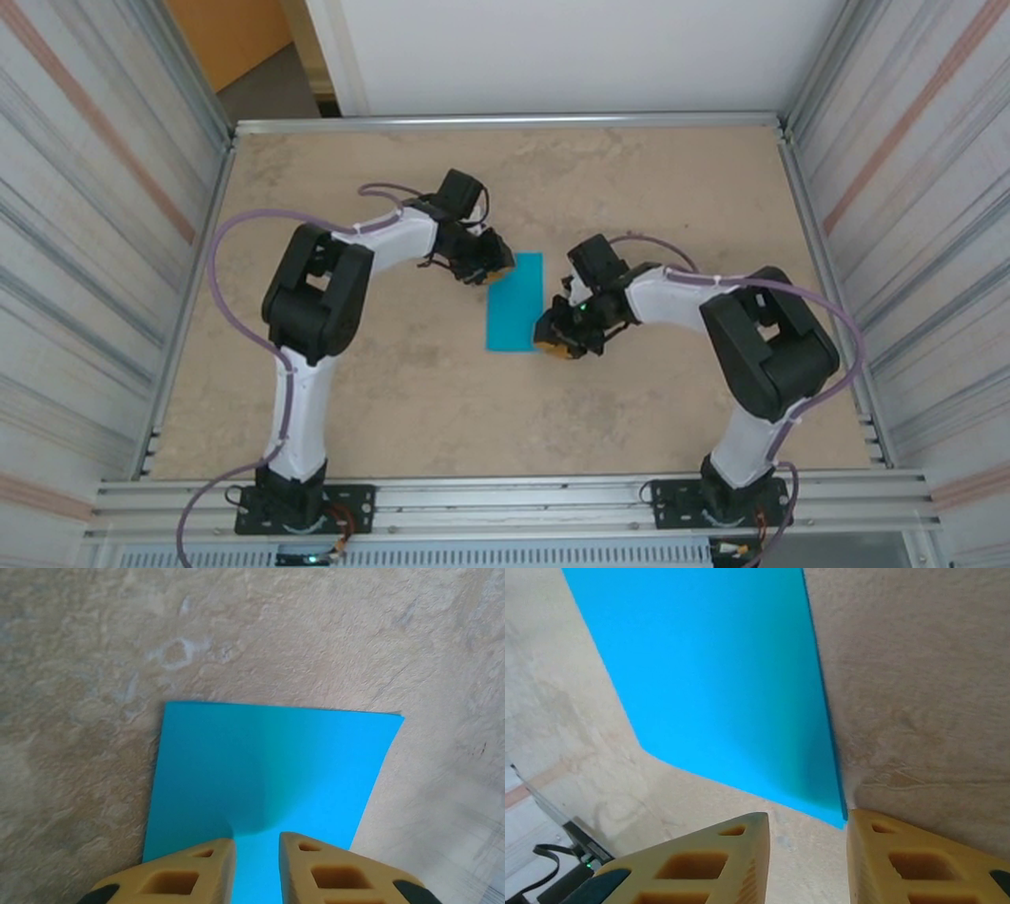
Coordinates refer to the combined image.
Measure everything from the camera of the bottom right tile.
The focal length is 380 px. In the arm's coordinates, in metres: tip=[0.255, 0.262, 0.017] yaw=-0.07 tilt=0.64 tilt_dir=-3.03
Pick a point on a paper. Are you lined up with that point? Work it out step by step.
Paper: at (695, 630)
Going straight down, the gripper lands at: (826, 808)
Offset right in the picture ≈ -0.041 m
Offset up in the picture ≈ 0.040 m
Picture right, in the arm's axes = (cos(yaw), sin(yaw)) = (cos(-0.07), sin(-0.07)) = (0.998, -0.070)
Picture up, in the arm's axes = (-sin(yaw), cos(yaw)) = (0.070, 0.998)
Move = offset right × picture right + offset up × picture up = -0.041 × (0.998, -0.070) + 0.040 × (0.070, 0.998) = (-0.038, 0.043) m
New position = tip + move = (0.255, 0.262) + (-0.038, 0.043) = (0.217, 0.305) m
Distance to move = √((-0.038)² + 0.043²) = 0.057 m
Lined up (within 0.02 m)? 0.057 ≥ 0.02, so no
